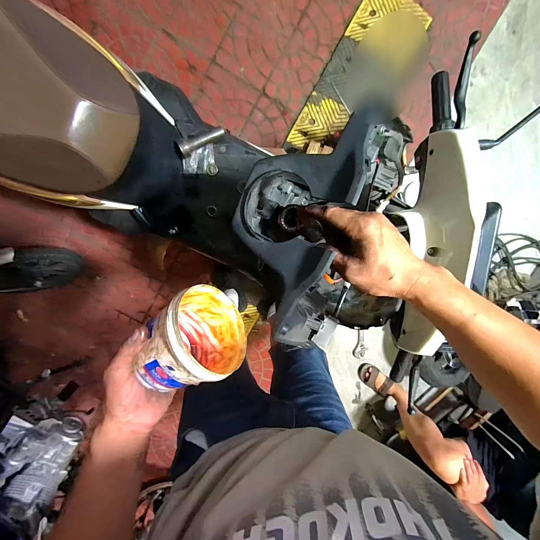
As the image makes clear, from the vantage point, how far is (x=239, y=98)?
3.782 feet

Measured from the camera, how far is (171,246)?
1205 millimetres

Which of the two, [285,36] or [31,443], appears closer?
[31,443]

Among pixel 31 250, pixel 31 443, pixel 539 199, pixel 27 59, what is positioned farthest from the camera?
pixel 539 199

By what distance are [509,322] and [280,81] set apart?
1.28 meters

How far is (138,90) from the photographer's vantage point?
660mm

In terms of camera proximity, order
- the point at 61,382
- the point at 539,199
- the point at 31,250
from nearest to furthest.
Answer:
the point at 31,250, the point at 61,382, the point at 539,199

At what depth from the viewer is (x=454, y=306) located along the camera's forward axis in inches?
10.45

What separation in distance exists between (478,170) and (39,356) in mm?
2411

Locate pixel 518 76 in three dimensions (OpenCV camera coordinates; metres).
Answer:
(1.125, -0.873, 1.162)

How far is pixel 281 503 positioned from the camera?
252 millimetres

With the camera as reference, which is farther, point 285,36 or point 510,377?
point 285,36

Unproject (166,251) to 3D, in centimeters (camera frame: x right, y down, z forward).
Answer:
(-48.0, -8.6, 119.5)

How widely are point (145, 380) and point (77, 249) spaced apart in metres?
1.30

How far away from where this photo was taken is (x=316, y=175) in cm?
30.4

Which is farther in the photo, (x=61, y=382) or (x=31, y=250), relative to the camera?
(x=61, y=382)

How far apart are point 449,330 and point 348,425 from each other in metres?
0.40

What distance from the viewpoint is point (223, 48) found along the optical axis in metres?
1.13

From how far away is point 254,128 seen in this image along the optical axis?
3.844ft

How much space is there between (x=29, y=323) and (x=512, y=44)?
8.632 ft

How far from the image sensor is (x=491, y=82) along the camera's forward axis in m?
1.14

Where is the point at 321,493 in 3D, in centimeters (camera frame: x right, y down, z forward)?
(5.1, 22.2, 25.5)

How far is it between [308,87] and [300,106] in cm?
9.3
